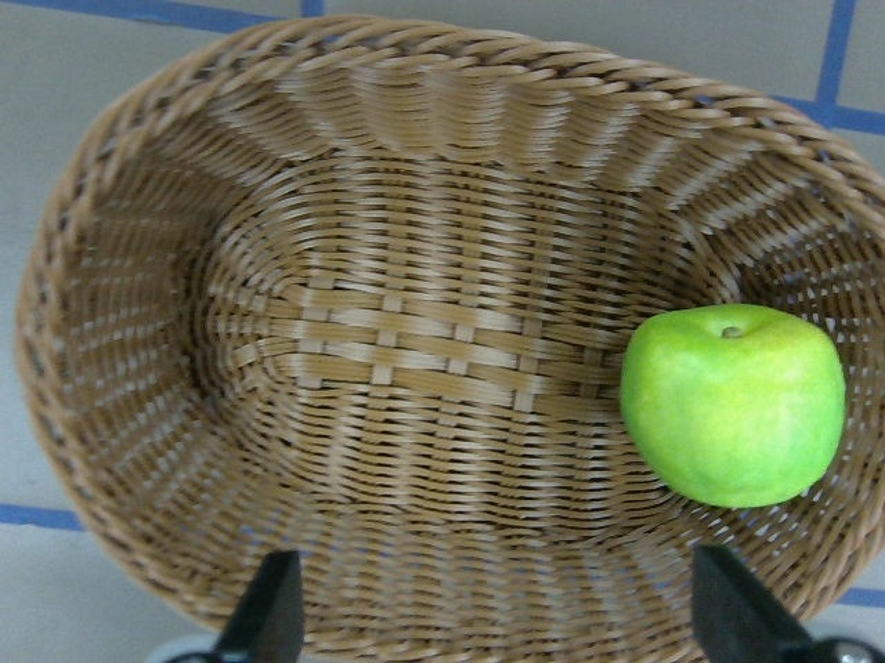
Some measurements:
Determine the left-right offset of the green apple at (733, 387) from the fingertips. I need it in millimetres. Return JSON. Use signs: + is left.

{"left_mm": -95}

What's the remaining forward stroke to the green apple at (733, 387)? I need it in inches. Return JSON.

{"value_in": 3.3}

